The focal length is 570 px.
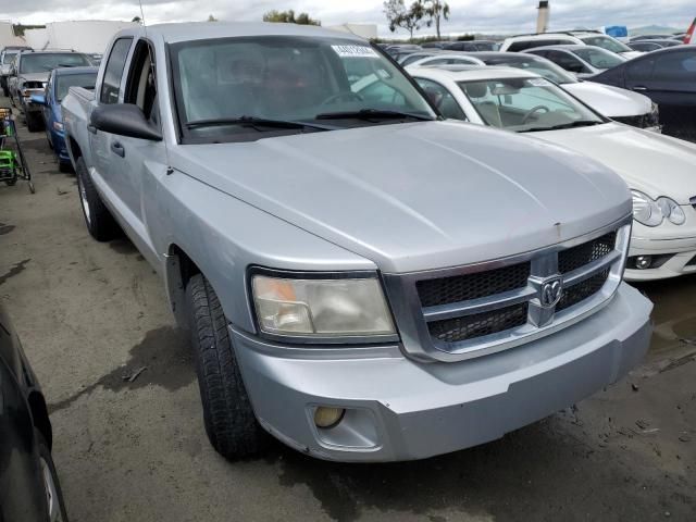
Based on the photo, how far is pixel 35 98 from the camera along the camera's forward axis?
7258 millimetres

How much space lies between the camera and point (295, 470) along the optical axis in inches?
93.0

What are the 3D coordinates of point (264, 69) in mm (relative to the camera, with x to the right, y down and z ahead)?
(-429, -989, 2953)

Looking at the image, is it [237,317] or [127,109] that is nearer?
[237,317]

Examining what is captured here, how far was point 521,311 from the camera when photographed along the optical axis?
1.92 metres

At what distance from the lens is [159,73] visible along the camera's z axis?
9.26 ft

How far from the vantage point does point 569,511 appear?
7.01ft

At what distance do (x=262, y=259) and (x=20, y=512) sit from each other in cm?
87

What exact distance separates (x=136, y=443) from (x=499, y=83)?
4315mm

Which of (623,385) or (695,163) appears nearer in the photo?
(623,385)

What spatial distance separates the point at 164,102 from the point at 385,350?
1.70 metres

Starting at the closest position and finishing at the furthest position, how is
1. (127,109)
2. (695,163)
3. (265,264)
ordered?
(265,264), (127,109), (695,163)

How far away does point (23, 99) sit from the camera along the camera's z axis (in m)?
12.1

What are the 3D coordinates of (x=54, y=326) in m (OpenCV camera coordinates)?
(-1.89, 0.42, 3.69)

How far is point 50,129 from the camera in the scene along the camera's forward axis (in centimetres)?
873

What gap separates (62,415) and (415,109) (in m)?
2.45

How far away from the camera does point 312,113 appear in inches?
114

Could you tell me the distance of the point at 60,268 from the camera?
15.5 feet

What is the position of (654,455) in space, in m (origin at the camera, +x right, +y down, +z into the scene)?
(1.30, 0.82, 2.44)

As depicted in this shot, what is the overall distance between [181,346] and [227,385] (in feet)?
4.47

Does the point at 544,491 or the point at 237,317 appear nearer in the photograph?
the point at 237,317

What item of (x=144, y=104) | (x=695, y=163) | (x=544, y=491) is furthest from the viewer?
(x=695, y=163)

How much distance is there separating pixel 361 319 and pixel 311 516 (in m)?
0.87
